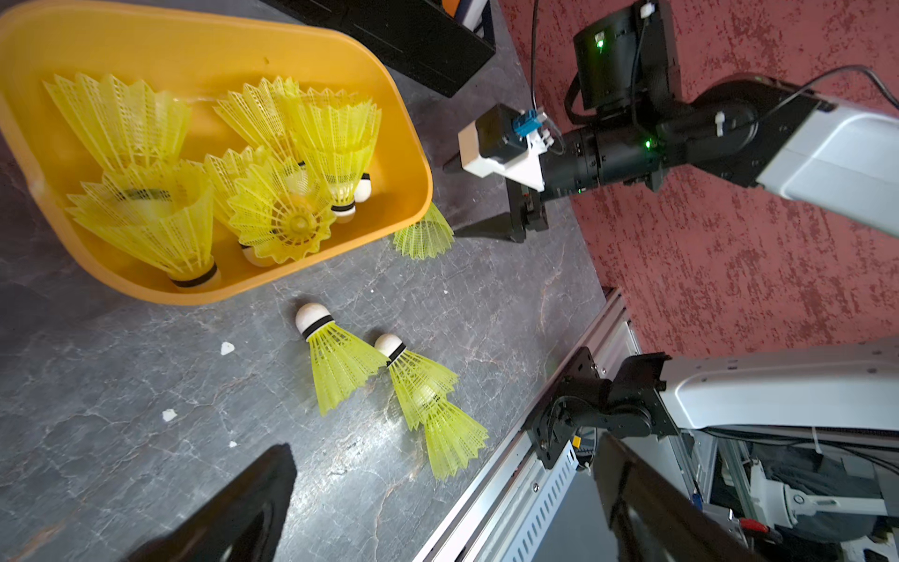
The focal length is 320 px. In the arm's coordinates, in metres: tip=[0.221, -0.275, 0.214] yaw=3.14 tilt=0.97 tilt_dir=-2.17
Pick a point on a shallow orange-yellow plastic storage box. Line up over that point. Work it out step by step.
Shallow orange-yellow plastic storage box: at (195, 55)
Going straight down, the gripper lands at: (279, 409)
Offset right in the picture ≈ -0.093 m
Offset up in the picture ≈ 0.223 m
Picture right, in the arm's axes = (cos(yaw), sin(yaw)) = (cos(3.14), sin(3.14)) = (-1.000, 0.002)
Picture up, in the arm's axes = (-sin(yaw), cos(yaw)) = (-0.002, -1.000)
Move = offset right × picture right + offset up × picture up = -0.093 × (-1.000, 0.002) + 0.223 × (-0.002, -1.000) = (0.093, -0.223) m
Goal = tip + move = (0.221, -0.275) + (0.093, -0.223) = (0.314, -0.498) m
Distance to move = √(0.093² + (-0.223)²) = 0.242 m
Lined up before the move (within 0.02 m)? 0.242 ≥ 0.02, so no
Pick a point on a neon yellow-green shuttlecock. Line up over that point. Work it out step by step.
Neon yellow-green shuttlecock: at (423, 240)
Going straight down, the gripper lands at: (279, 409)
Offset right in the picture ≈ 0.126 m
Offset up in the picture ≈ 0.162 m
Picture right, in the arm's axes = (cos(yaw), sin(yaw)) = (cos(3.14), sin(3.14)) = (-1.000, 0.002)
Picture up, in the arm's axes = (-sin(yaw), cos(yaw)) = (-0.002, -1.000)
Move = offset right × picture right + offset up × picture up = 0.126 × (-1.000, 0.002) + 0.162 × (-0.002, -1.000) = (-0.126, -0.162) m
Goal = tip + move = (0.221, -0.275) + (-0.126, -0.162) = (0.095, -0.437) m
Distance to move = √((-0.126)² + (-0.162)²) = 0.205 m
Lined up before the move (within 0.02 m)? 0.205 ≥ 0.02, so no
